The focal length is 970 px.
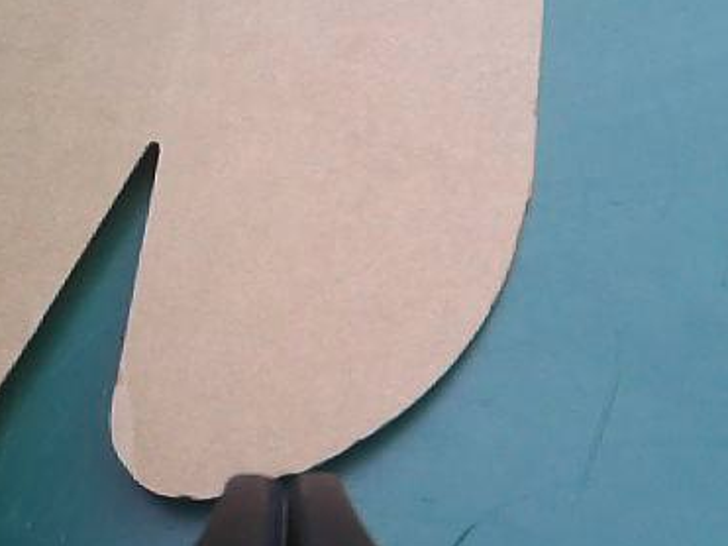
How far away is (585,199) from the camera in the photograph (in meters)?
0.248

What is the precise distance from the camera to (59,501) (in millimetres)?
216

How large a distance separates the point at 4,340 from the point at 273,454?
7.2 cm

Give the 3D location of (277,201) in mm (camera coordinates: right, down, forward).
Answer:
(-22, -18, 247)

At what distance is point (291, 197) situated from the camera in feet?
0.812

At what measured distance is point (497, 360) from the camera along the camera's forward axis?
23.1 centimetres

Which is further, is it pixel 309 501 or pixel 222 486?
pixel 222 486

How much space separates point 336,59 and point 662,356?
0.113 meters

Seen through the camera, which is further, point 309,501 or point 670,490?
point 670,490

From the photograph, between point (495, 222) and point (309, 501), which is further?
point (495, 222)

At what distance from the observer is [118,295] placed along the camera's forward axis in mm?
237

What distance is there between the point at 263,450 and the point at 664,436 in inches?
3.51

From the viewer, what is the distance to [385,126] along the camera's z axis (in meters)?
0.257

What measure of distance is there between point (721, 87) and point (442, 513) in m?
0.133

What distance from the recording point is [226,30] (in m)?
0.269

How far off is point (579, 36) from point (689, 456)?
0.115m

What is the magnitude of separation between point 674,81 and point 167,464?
162mm

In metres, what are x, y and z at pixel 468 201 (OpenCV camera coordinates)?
(0.026, -0.018, 0.248)

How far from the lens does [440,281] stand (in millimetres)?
239

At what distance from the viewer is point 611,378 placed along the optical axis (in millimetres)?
229

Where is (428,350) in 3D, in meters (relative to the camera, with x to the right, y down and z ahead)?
(0.015, 0.018, 0.231)
